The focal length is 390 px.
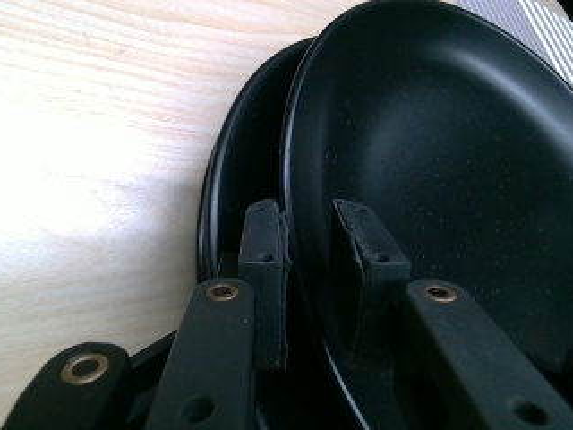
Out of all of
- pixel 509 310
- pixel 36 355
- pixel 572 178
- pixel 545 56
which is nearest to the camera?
pixel 36 355

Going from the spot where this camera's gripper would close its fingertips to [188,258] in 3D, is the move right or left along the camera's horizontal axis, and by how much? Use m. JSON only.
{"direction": "left", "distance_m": 0.040}

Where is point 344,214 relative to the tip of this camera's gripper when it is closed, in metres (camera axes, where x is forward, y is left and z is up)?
(-0.017, -0.008, 0.008)

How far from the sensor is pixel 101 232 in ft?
0.403

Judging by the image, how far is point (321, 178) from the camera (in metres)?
0.134

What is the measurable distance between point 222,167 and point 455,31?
0.160 m

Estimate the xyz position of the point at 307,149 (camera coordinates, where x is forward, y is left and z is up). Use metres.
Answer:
(0.130, -0.007, 0.022)

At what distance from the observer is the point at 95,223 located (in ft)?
0.403

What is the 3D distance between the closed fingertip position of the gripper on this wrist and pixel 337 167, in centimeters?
4.7

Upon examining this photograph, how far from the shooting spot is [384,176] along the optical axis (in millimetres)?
171

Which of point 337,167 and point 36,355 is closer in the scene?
point 36,355

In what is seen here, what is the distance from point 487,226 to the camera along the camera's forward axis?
0.608 ft

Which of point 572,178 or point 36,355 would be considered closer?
point 36,355

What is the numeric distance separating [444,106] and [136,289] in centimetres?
16.8

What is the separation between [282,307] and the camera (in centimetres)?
7.7

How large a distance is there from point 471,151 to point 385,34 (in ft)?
0.234

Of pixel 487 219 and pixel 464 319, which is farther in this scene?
pixel 487 219

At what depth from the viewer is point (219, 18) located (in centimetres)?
18.9

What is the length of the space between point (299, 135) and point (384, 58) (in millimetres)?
84

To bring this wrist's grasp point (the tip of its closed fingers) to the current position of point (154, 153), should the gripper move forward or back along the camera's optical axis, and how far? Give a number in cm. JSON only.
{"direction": "forward", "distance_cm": 3.0}

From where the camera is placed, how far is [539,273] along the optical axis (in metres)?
0.185

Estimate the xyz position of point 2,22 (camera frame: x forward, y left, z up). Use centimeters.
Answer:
(13.2, 10.0, 6.8)

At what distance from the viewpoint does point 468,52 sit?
0.202 meters

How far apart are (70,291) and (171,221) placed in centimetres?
3.9

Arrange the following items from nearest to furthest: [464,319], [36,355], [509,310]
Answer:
[464,319] → [36,355] → [509,310]

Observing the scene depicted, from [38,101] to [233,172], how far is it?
3.10 inches

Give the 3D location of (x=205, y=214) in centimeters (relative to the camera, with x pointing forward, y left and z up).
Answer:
(9.6, 2.0, 0.0)
